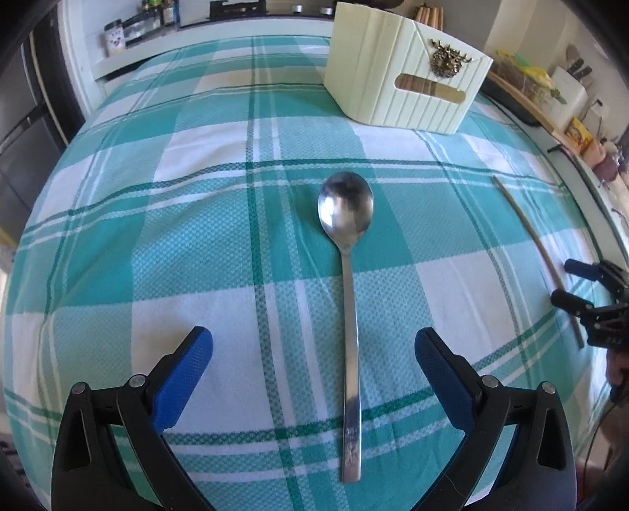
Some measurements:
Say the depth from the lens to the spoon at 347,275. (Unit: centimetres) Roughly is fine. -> 14 centimeters.
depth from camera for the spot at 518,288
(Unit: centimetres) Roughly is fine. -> 15 centimeters.
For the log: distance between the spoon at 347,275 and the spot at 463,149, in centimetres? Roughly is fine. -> 24 centimeters.
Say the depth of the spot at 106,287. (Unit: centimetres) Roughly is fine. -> 11 centimeters.
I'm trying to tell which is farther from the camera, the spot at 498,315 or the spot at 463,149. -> The spot at 463,149.
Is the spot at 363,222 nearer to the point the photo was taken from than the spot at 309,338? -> No.
